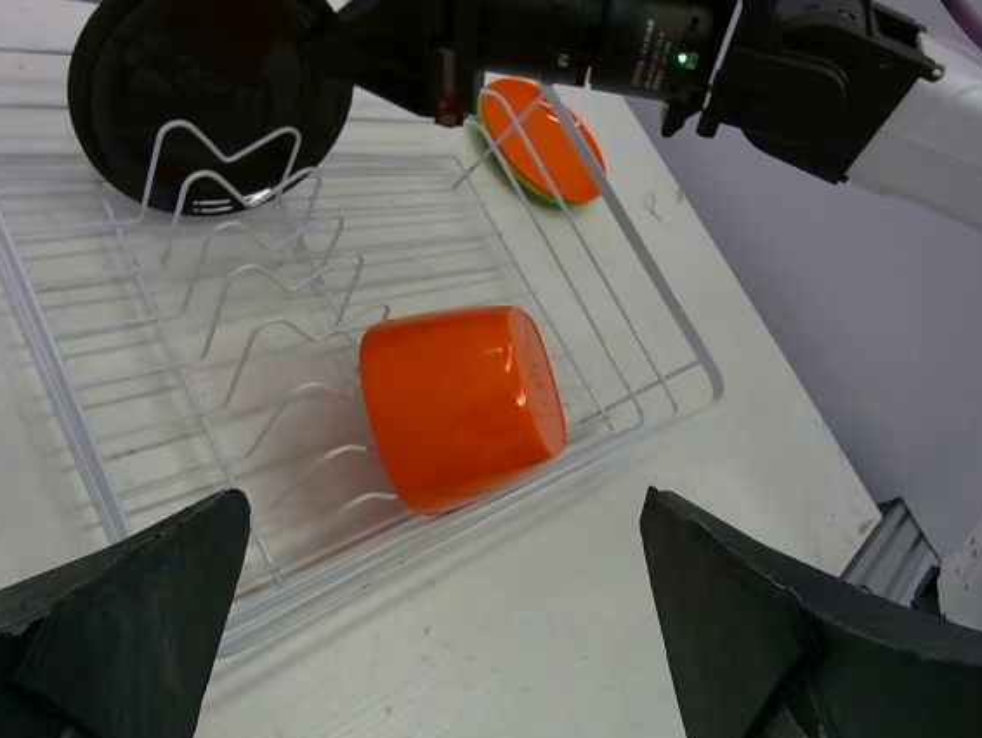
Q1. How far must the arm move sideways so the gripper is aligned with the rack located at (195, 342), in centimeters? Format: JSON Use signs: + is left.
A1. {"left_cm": 15.4}

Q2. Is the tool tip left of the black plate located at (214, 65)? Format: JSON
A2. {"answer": false}

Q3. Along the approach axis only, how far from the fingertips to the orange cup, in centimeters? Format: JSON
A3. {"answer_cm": 15.3}

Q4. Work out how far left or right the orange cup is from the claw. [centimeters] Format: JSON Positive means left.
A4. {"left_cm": -0.2}

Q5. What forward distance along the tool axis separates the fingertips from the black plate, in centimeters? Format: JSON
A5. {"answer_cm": 28.1}

